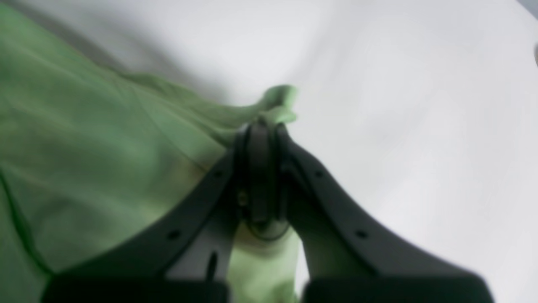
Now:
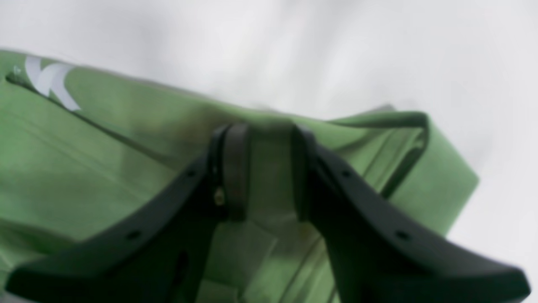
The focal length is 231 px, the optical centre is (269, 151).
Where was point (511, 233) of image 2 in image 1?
out of view
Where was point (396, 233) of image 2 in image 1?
on the gripper
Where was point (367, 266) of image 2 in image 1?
on the gripper
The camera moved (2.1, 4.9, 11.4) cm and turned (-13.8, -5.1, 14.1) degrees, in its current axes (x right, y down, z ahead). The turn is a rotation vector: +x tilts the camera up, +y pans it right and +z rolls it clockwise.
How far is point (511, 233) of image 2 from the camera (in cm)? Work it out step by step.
In image 1: out of view, so can't triangulate
Depth by eye ≈ 12.8 cm
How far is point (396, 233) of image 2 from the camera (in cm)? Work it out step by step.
In image 1: it moves with the camera, so can't triangulate
Depth by eye ≈ 5.6 cm
